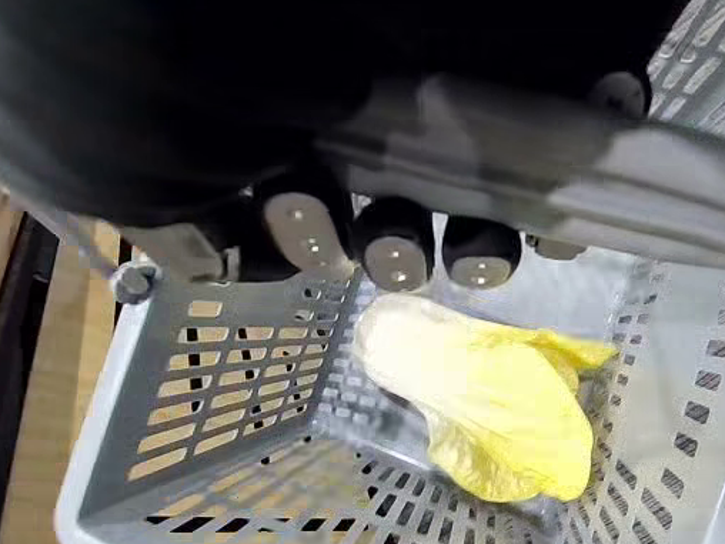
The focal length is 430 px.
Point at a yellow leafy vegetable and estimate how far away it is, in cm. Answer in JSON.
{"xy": [493, 386], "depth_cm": 29.6}
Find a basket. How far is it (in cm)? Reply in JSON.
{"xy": [247, 483], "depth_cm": 25.5}
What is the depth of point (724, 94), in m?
0.225
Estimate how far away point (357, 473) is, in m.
0.299
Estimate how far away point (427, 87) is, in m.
0.058
